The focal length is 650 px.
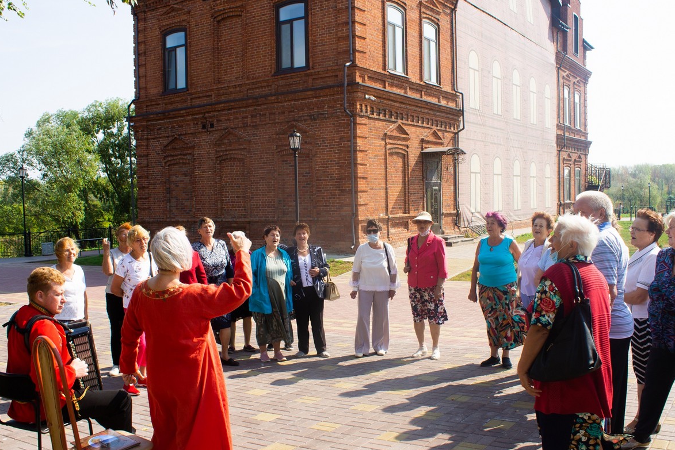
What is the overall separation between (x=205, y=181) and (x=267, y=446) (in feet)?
63.4

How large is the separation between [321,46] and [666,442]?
17.6 m

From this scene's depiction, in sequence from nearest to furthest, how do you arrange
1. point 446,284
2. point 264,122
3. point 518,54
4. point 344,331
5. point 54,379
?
point 54,379 < point 344,331 < point 446,284 < point 264,122 < point 518,54

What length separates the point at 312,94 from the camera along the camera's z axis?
21042mm

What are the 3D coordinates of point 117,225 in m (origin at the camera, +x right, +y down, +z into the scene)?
(-15.79, 0.00, 46.18)

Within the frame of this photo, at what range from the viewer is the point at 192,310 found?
381 cm

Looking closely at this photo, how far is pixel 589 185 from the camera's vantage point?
45.1m

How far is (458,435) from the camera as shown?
5543mm

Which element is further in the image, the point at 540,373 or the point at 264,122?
the point at 264,122

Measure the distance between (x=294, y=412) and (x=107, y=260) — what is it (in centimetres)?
315

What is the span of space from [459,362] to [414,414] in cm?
220

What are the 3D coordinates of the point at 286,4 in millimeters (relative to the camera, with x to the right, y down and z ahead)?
(-1697, -7297, 21530)

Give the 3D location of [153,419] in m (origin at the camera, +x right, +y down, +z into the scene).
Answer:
(-1.13, 1.19, 3.91)

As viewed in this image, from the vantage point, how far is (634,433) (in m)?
5.14

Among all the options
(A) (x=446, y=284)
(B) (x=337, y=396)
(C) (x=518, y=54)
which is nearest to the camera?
(B) (x=337, y=396)

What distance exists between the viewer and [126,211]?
160 feet

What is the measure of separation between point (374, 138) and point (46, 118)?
35647 mm

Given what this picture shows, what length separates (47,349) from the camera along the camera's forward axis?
3683 millimetres

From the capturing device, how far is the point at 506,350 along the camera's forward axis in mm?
7760

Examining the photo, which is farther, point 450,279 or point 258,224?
point 258,224

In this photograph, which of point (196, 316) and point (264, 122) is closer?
point (196, 316)

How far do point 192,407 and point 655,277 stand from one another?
351 centimetres

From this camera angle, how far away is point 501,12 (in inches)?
1220
